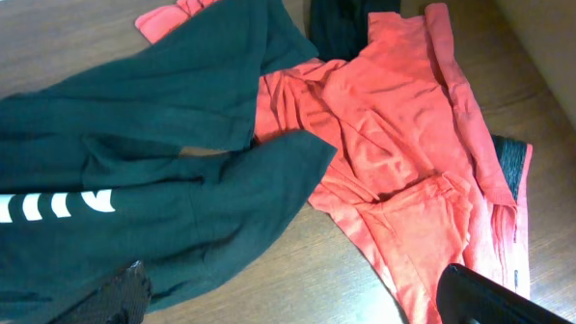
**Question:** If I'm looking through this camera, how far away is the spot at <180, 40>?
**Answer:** 440 millimeters

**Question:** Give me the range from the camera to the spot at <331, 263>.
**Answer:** 400 millimeters

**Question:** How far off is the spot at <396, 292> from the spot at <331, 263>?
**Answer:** 87 millimeters

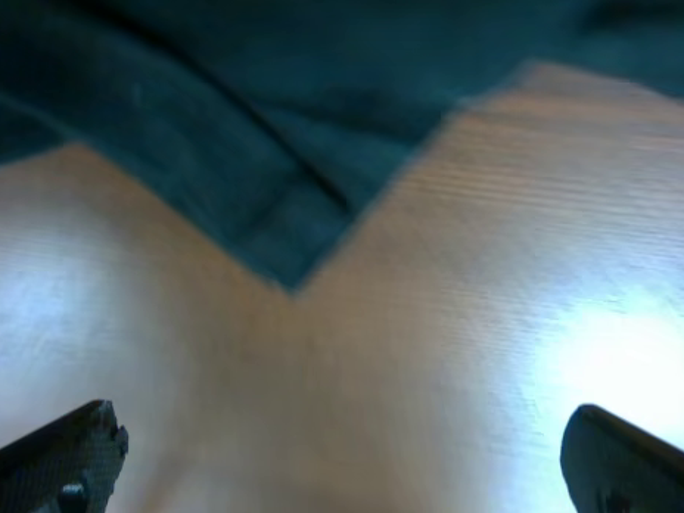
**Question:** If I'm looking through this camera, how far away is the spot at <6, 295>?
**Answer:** 228 millimeters

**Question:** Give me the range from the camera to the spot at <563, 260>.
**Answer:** 170 millimeters

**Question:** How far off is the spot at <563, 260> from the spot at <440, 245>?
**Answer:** 44 millimeters

